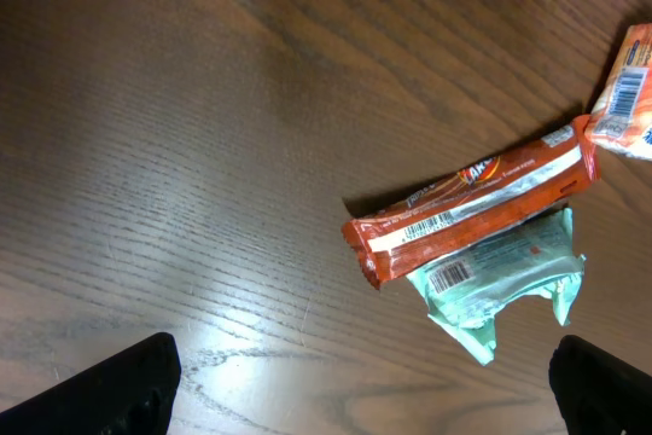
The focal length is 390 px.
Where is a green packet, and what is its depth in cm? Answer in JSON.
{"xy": [522, 264], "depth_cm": 24.4}
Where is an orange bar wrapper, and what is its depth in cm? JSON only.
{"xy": [640, 106], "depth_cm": 23.1}
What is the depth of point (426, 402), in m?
0.317
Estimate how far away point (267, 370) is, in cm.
27.4
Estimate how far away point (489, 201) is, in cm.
24.3
